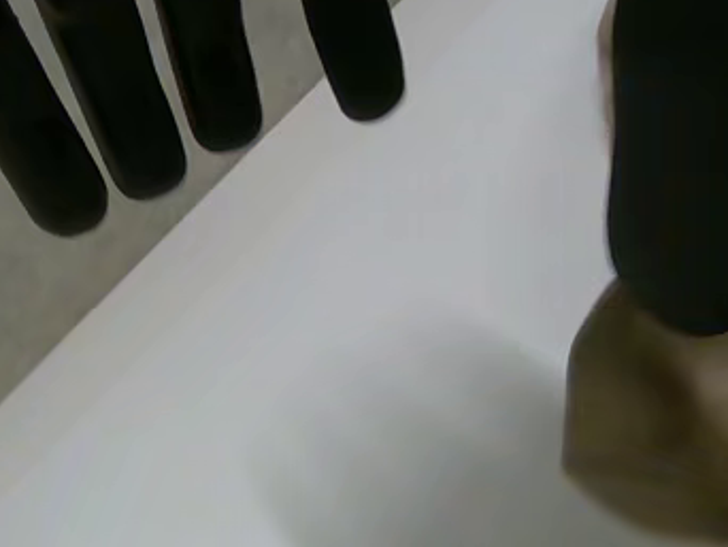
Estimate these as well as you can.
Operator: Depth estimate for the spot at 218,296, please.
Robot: 0.466 m
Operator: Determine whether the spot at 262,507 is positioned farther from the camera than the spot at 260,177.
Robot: No
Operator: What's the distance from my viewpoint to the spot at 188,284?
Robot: 0.516 m
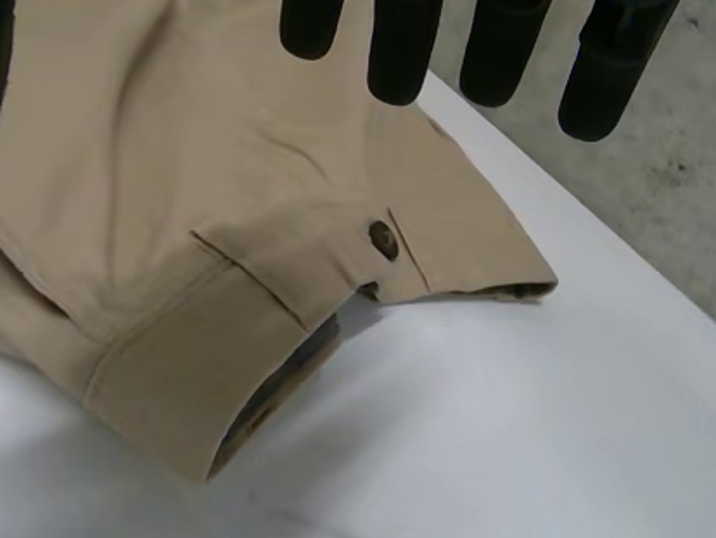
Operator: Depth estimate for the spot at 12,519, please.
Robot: 0.171 m
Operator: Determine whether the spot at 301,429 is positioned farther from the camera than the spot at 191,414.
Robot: Yes
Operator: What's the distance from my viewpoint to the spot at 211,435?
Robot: 0.208 m
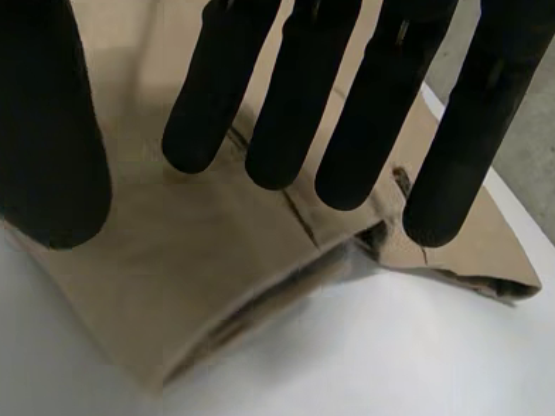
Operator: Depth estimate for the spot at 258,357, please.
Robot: 0.176 m
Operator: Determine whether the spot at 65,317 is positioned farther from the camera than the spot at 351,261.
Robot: No
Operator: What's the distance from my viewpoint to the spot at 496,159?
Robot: 0.611 m
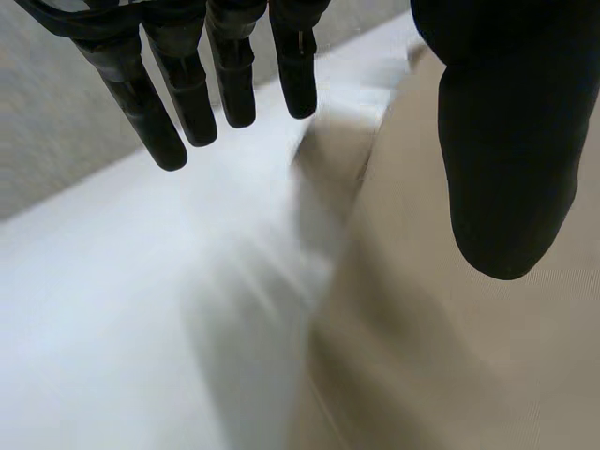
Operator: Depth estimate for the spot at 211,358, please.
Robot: 0.220 m
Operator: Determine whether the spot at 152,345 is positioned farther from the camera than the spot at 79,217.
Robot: No
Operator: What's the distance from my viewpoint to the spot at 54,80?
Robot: 0.537 m
